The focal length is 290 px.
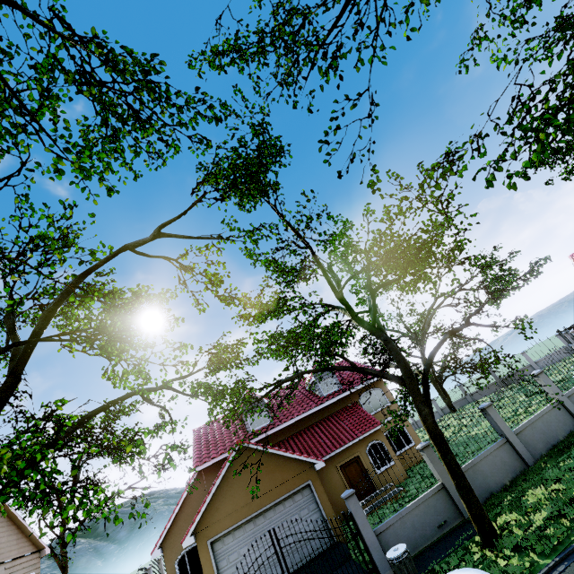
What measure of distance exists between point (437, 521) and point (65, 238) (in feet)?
48.8

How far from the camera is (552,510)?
8.13m

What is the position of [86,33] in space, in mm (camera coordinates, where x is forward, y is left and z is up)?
(5816, 4062, 5135)

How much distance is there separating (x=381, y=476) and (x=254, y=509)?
8.86 metres

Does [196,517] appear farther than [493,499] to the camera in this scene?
Yes

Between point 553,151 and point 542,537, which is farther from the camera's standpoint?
point 542,537

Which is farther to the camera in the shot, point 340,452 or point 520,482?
point 340,452

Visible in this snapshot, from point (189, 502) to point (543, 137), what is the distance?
2298cm

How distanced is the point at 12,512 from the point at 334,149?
82.0 feet

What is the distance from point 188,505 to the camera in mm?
17812

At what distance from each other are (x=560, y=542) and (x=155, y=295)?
41.9 ft

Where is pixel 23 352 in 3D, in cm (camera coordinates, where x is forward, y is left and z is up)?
(870, 798, -200)

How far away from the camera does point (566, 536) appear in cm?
716

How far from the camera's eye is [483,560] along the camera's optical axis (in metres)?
7.77

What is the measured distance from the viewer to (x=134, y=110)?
7047 mm

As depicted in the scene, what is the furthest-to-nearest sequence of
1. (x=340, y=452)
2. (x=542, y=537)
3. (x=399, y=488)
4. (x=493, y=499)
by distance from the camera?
1. (x=340, y=452)
2. (x=399, y=488)
3. (x=493, y=499)
4. (x=542, y=537)

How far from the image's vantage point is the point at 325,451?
722 inches

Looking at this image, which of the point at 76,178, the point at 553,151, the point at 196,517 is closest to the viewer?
the point at 553,151

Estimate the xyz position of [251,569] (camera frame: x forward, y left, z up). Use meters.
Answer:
(12.26, 1.51, -12.05)

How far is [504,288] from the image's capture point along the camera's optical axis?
13.0 m

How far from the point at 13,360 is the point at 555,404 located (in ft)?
70.4

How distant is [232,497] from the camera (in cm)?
1346

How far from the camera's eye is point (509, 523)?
8.45 m
